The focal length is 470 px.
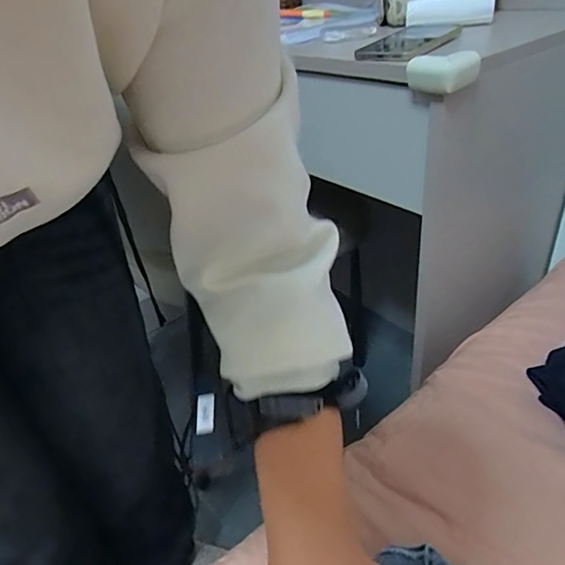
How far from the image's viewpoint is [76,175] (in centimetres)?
24.1

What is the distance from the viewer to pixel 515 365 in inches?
22.37

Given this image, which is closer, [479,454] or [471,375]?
[479,454]

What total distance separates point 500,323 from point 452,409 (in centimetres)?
18.1

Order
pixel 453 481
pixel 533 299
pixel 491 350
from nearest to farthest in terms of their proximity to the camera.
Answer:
pixel 453 481, pixel 491 350, pixel 533 299

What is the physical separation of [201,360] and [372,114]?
0.514m

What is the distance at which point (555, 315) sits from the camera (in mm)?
625

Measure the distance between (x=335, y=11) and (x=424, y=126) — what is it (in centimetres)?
55.7

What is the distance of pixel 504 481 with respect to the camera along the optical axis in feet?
1.478

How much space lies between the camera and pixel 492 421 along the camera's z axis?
19.98 inches

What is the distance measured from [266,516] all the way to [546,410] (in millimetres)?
364

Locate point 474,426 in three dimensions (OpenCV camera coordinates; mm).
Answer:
(206, 154, 507)

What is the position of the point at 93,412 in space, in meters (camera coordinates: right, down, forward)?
(-0.198, 0.136, 0.494)

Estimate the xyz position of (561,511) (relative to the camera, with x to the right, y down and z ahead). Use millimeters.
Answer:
(249, 204, 422)

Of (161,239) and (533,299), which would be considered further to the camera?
(161,239)

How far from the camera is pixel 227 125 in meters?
0.277

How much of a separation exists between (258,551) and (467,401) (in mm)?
278

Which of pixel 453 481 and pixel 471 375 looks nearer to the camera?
pixel 453 481

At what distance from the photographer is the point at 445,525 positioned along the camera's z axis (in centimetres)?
42.8

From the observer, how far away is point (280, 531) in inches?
11.68

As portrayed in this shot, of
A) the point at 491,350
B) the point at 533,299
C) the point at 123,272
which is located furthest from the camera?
the point at 533,299

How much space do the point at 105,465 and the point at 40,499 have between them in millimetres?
69

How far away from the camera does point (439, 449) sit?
0.494 metres
